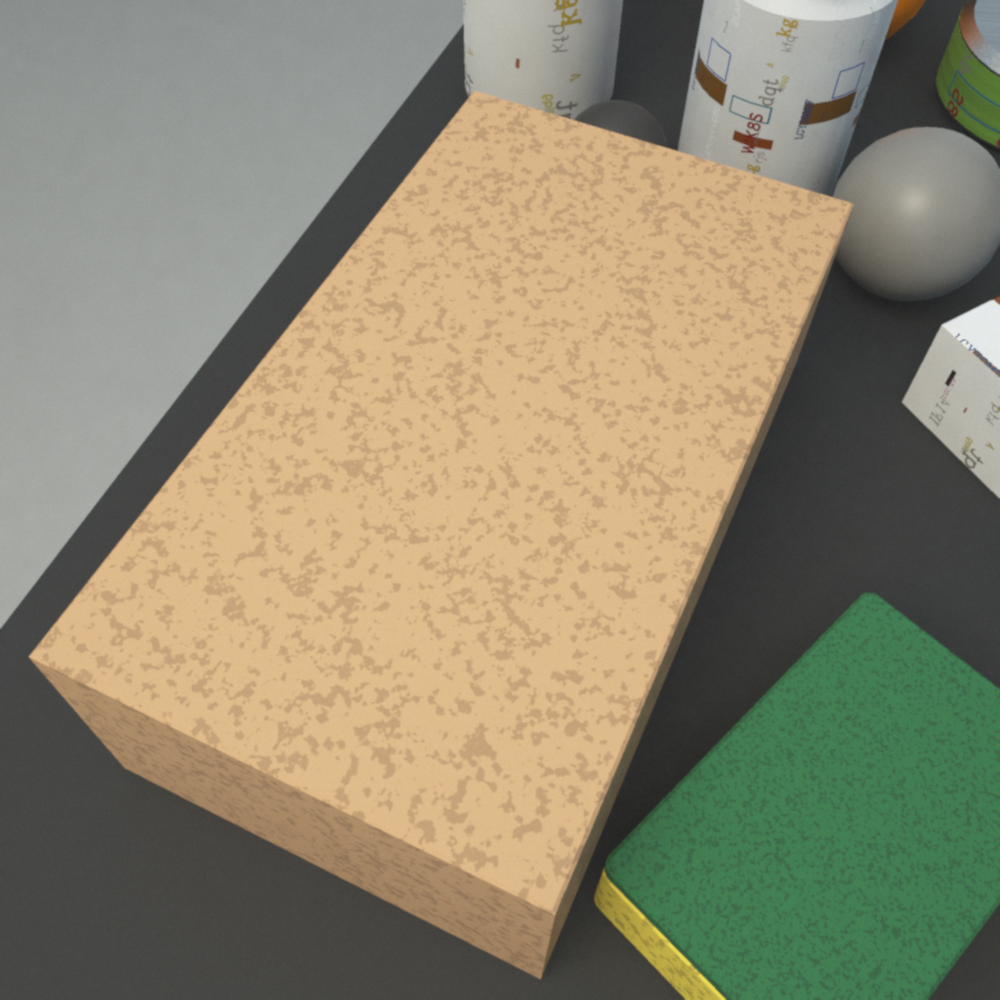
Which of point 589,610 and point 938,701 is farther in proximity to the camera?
point 938,701

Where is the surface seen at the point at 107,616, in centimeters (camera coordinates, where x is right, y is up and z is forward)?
(-8.4, -2.5, 22.4)

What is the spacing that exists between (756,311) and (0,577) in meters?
1.237

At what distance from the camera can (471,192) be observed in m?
0.299

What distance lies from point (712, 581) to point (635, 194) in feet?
0.374

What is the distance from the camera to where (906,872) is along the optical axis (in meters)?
0.230

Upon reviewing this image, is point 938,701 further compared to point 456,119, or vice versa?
point 456,119

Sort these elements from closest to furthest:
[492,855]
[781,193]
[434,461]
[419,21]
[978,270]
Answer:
[492,855]
[434,461]
[781,193]
[978,270]
[419,21]

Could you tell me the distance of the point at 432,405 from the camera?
25.6 centimetres

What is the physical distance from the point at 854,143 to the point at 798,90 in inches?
3.84

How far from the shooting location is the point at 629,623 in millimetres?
223

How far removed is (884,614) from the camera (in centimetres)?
26.5

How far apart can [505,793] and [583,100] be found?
29.7 cm

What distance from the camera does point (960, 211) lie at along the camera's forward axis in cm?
32.8

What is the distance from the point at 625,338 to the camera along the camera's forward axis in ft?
0.880

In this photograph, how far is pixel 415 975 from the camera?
0.250m

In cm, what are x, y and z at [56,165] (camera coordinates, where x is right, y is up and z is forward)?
(-72.7, 54.9, 172.1)
